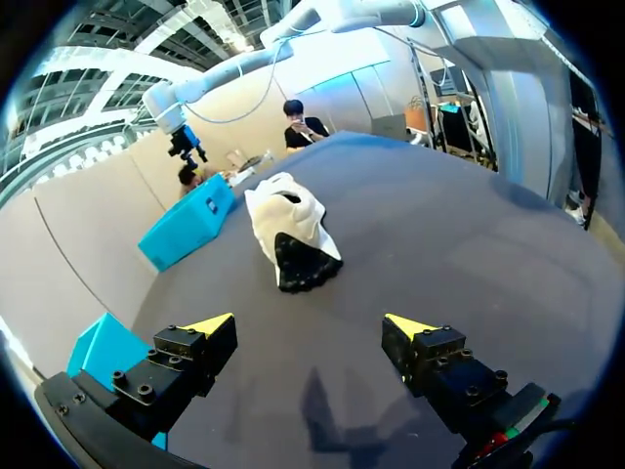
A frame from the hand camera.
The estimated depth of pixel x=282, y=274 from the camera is 10.2 in.
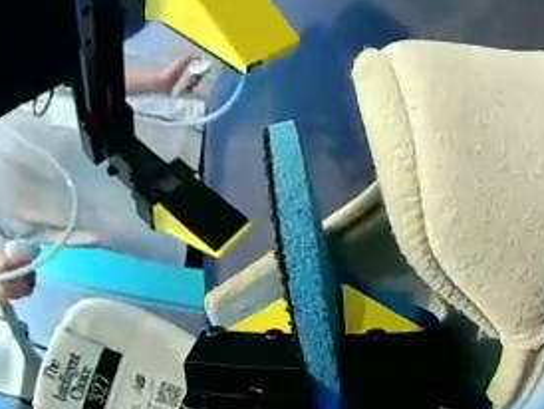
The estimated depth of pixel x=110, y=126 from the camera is 7.5 in.
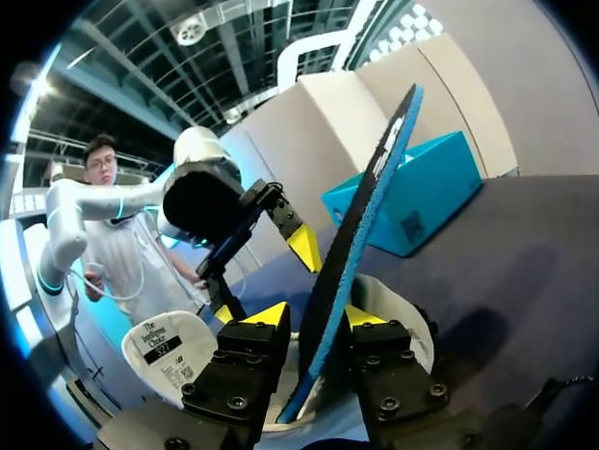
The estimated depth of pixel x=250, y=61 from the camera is 143.5 in.
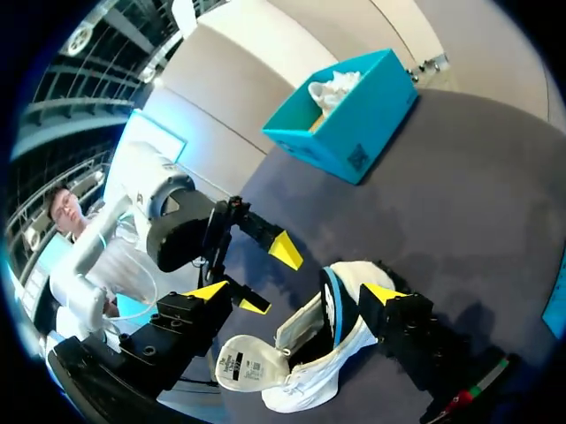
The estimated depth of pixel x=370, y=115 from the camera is 11.3 in.
